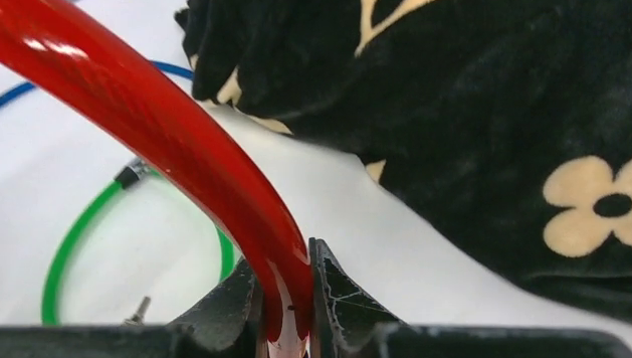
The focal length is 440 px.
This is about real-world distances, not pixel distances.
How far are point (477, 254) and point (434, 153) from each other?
0.106 metres

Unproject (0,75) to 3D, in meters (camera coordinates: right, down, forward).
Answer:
(-0.459, -0.150, 0.612)

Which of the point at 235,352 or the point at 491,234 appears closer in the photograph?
the point at 235,352

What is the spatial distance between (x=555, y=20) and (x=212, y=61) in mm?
333

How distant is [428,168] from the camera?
405mm

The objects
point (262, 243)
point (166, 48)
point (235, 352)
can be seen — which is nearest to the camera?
point (235, 352)

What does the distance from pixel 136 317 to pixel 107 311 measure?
0.097 feet

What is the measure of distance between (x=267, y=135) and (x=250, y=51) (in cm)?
11.2

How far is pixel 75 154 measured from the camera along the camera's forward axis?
513 millimetres

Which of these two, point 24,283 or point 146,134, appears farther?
point 24,283

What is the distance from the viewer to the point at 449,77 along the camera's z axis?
1.159 feet

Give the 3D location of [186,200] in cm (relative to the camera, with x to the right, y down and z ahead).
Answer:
(-14.2, 2.4, 46.9)

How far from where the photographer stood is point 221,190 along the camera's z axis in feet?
0.259

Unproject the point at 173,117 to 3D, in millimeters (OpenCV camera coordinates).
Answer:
(-23, -10, 70)

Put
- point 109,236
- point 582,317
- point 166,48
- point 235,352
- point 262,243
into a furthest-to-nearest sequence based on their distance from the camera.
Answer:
point 166,48 → point 109,236 → point 582,317 → point 262,243 → point 235,352

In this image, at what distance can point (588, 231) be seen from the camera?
347mm

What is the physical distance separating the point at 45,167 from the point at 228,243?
259 millimetres

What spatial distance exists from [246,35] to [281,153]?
135 mm

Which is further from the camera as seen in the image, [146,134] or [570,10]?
[570,10]

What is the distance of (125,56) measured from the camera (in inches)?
2.58

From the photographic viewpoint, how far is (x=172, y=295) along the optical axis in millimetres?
396

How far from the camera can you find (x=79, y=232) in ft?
1.418

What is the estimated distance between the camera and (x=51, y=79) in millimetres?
61
